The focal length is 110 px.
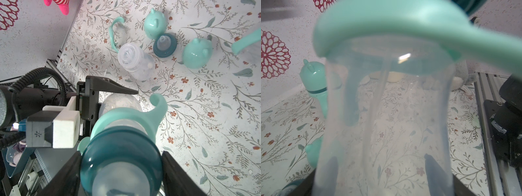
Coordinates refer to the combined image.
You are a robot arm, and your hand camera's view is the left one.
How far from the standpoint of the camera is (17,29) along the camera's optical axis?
0.442 meters

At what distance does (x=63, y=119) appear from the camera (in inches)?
4.18

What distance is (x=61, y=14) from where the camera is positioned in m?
0.536

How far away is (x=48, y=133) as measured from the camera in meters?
0.102

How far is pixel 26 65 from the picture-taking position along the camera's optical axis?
1.781ft

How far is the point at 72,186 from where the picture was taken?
0.257 ft

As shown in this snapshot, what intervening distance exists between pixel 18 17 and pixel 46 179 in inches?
30.43

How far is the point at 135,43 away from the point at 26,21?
20.16 inches

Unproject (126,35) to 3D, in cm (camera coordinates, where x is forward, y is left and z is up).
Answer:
(40.6, 1.7, 21.6)

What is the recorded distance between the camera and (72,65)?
20.38 inches

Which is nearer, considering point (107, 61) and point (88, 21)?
point (107, 61)

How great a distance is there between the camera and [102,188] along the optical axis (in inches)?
2.91

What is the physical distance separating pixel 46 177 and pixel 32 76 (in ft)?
2.396

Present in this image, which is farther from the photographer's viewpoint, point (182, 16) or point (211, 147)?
point (182, 16)

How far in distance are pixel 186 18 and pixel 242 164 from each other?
0.377 metres

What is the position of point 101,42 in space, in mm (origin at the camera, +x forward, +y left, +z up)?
(449, 123, 218)

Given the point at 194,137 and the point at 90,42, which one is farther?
the point at 90,42
